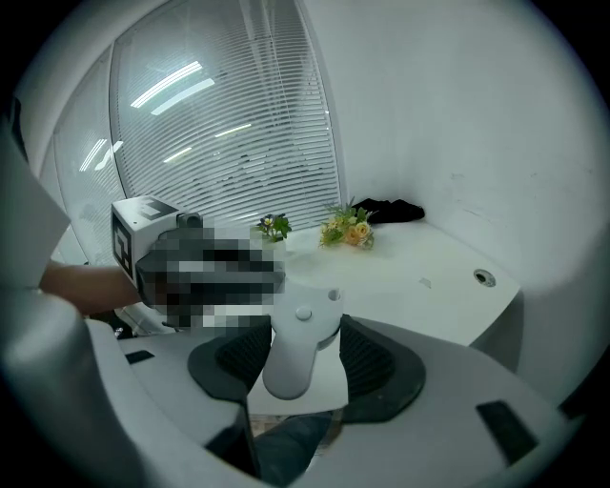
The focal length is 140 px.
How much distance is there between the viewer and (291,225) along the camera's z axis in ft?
2.180

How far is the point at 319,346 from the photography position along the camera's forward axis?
8.5 cm

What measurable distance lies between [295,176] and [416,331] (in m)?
0.632

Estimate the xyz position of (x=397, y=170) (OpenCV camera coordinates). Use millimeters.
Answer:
(427, -349, 566)

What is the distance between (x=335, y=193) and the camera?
2.075 ft

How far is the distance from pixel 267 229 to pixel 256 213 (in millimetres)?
248

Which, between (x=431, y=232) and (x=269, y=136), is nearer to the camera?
(x=431, y=232)

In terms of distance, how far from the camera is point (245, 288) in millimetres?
109

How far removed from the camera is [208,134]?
0.436m

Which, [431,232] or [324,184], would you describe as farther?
[324,184]

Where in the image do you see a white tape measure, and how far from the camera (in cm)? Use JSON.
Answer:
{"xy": [287, 367], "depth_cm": 7.5}

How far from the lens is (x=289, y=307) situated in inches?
3.95

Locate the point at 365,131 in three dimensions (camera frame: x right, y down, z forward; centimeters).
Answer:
(24.3, -47.0, 48.1)

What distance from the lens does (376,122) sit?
46.5 cm

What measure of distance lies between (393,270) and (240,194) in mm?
624

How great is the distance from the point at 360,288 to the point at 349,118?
0.620 metres

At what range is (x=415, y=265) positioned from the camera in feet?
1.047

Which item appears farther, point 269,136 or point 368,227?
point 269,136
